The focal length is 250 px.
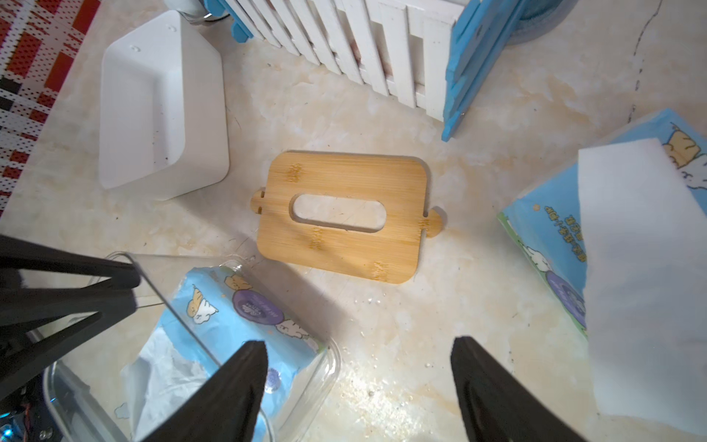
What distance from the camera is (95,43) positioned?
42.6 centimetres

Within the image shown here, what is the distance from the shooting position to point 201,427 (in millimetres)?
65

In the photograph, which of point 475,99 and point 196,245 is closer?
point 475,99

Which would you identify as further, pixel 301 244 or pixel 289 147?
pixel 289 147

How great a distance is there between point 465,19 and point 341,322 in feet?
0.771

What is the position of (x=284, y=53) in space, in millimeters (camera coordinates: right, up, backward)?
(-89, 188, -306)

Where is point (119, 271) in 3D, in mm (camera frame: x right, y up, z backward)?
(-166, -36, -173)

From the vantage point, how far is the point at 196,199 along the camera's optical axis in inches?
12.28

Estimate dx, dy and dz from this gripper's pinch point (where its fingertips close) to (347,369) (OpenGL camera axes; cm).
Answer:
(-0.9, -8.3, -13.7)

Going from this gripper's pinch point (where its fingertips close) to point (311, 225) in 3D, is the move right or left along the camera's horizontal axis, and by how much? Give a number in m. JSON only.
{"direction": "left", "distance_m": 0.047}

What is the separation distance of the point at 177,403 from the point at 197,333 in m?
0.045

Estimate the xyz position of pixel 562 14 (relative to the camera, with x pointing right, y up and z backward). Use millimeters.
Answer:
(186, 170, -222)

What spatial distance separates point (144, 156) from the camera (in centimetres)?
32.6

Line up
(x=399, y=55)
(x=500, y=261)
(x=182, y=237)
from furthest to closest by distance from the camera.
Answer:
(x=182, y=237) > (x=500, y=261) > (x=399, y=55)

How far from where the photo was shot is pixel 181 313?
21.9cm

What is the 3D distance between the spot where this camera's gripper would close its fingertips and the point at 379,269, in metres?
0.139

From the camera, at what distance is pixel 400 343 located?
222 mm

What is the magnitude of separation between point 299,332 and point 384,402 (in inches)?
3.74

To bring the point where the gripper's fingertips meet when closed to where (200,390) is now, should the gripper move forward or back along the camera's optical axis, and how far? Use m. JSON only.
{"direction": "back", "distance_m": 0.024}

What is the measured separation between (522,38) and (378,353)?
30.1cm

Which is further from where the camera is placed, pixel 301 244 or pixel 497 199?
pixel 301 244

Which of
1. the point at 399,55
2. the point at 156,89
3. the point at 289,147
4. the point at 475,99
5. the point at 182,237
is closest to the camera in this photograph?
the point at 399,55

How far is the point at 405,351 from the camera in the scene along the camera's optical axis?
220 millimetres

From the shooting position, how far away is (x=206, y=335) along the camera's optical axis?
20.6cm

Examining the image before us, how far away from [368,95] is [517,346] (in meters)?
0.257

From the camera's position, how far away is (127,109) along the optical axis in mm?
318

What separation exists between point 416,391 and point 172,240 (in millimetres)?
323
